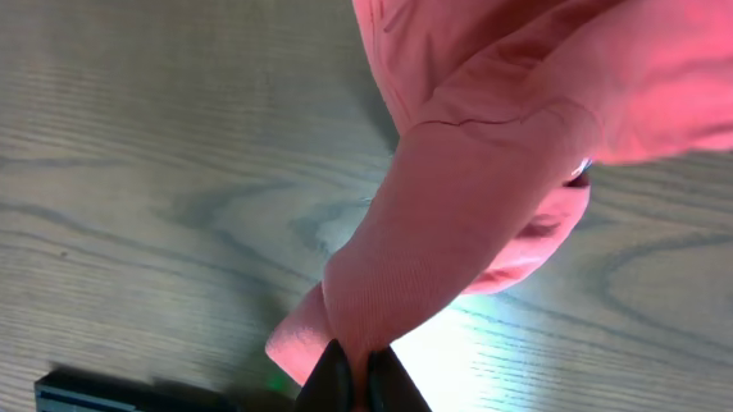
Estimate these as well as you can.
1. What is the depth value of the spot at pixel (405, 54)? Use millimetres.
That's 277 millimetres.
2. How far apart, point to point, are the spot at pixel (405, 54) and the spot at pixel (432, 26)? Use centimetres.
Straight line: 2.4 centimetres.
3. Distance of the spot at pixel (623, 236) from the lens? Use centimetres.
Looks like 28.0 centimetres.
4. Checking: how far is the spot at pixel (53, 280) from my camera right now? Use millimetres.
About 365 millimetres.
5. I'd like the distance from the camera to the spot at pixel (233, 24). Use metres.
It's about 0.298 metres away.
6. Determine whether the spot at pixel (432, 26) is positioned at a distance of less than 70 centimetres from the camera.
Yes
